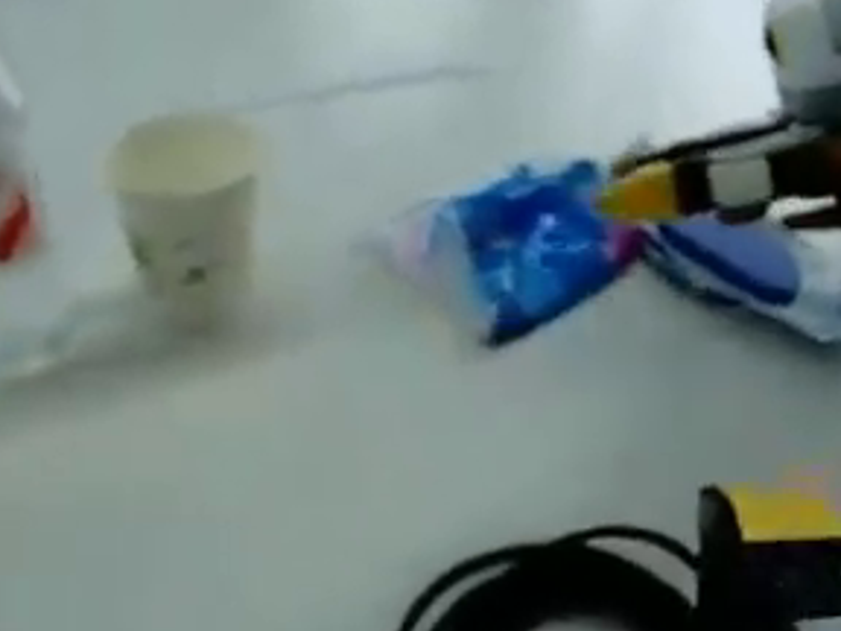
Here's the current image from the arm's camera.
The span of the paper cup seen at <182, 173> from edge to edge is 5.5 centimetres.
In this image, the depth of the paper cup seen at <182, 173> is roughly 26.3 centimetres.
